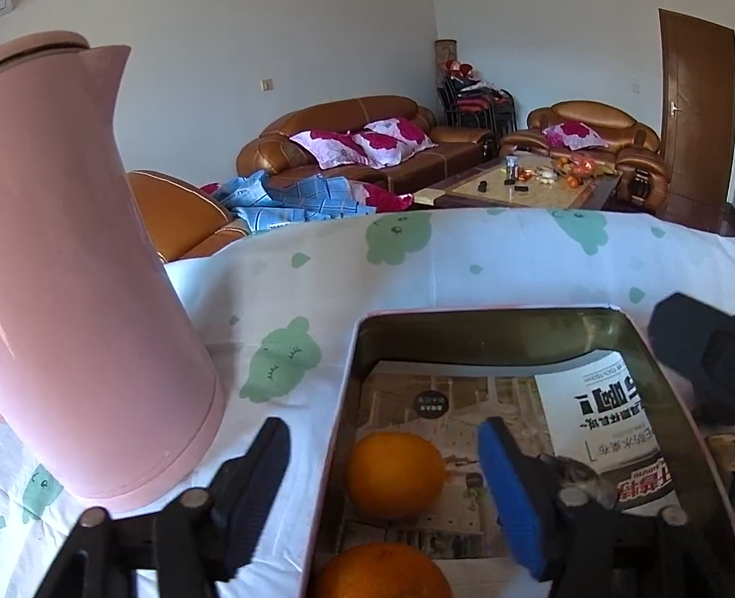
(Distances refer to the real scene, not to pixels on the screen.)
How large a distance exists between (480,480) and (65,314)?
0.655 ft

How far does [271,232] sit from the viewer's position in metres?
0.285

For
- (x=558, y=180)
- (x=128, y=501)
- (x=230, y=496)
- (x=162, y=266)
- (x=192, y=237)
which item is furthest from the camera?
(x=558, y=180)

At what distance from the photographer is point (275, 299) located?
0.250 m

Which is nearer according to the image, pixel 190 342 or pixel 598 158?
pixel 190 342

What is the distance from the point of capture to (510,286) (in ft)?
0.744

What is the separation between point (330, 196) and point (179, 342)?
1245 millimetres

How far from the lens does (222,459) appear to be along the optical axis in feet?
0.588

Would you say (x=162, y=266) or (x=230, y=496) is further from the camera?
(x=162, y=266)

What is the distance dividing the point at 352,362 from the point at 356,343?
0.050 ft

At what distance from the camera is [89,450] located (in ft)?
0.438

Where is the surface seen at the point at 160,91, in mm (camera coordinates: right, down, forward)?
(-1286, -1309, 1784)

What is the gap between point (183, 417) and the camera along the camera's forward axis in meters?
0.173

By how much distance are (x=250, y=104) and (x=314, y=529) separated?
2.777 metres

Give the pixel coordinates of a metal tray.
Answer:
(515, 322)

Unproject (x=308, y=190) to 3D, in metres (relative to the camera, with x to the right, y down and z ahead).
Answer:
(-0.228, -0.420, 1.380)

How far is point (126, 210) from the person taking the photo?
0.152 meters

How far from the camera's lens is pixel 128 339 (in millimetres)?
148

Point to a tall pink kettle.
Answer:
(48, 279)
